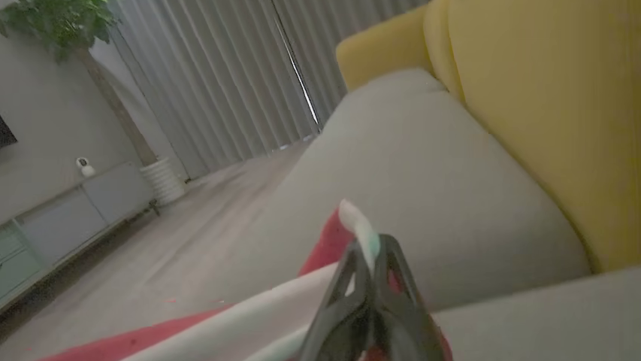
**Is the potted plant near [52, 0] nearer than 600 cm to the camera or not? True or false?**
True.

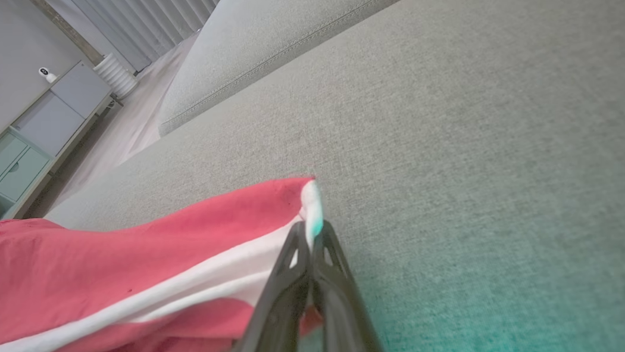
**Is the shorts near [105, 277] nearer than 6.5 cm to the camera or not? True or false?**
False.

